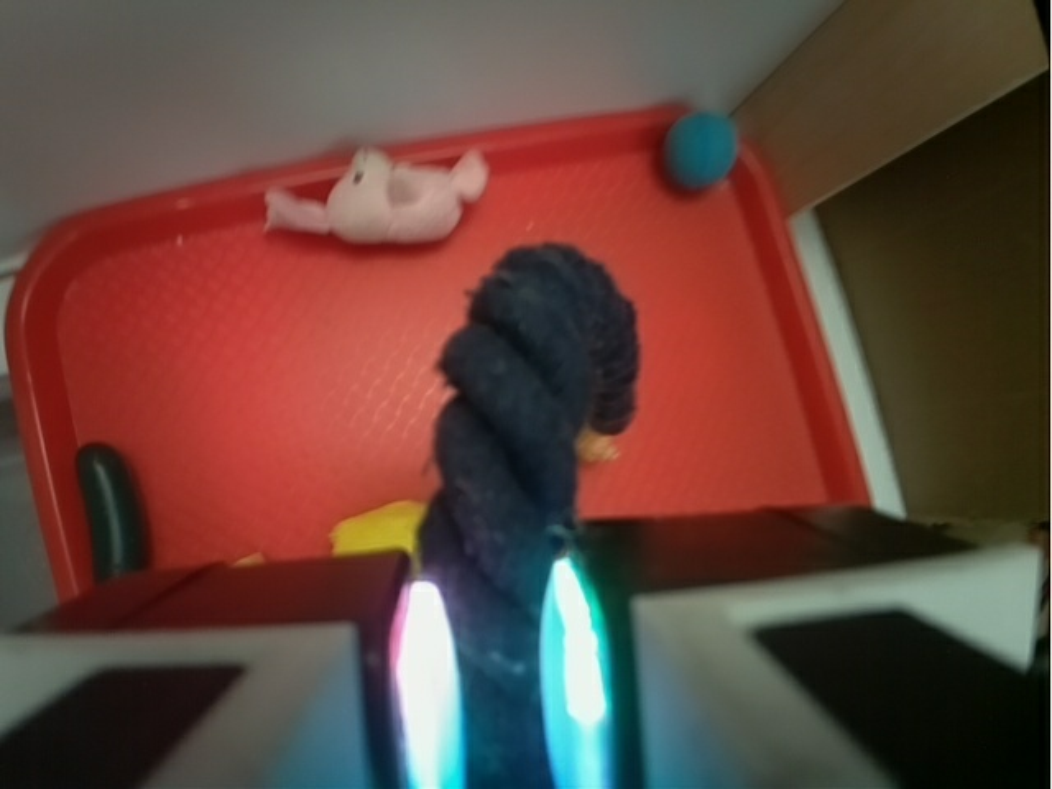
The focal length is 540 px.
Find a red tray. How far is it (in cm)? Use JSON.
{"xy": [253, 365], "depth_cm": 25.5}
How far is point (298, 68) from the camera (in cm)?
20.8
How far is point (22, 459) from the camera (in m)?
0.232
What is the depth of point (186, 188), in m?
0.249
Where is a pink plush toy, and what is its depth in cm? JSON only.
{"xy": [385, 201], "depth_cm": 24.3}
